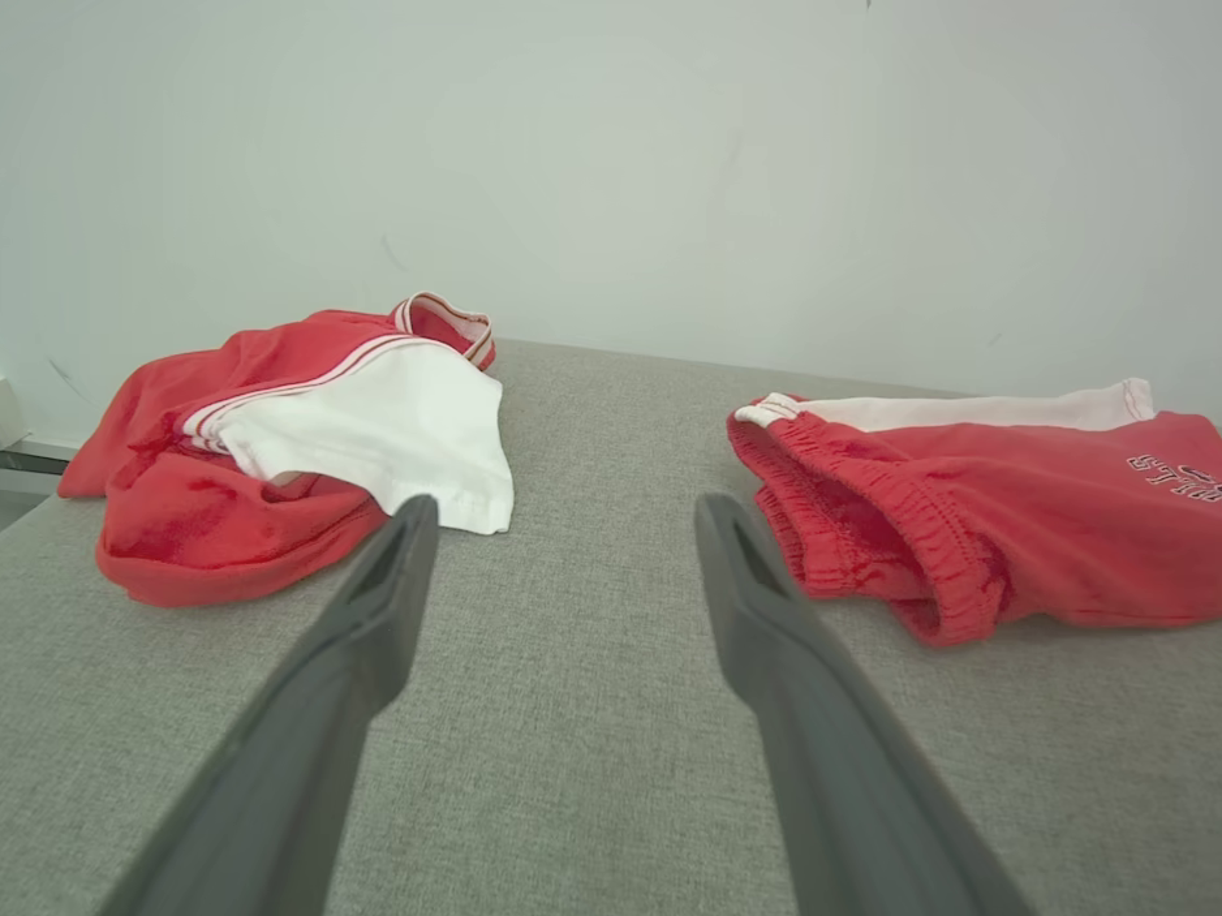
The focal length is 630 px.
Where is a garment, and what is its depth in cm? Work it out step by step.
Pixel: (278, 434)
Endpoints: (108, 502), (500, 396)
Size in pixels = √((500 − 108)² + (502 − 396)²) = 406 px
True size ≈ 16.4 cm
Depth = focal length × true size ÷ size in pixels = 630 × 16.4 ÷ 406 = 25.4 cm
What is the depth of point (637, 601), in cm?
24.9
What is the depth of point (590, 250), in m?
0.60
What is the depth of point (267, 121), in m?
0.59
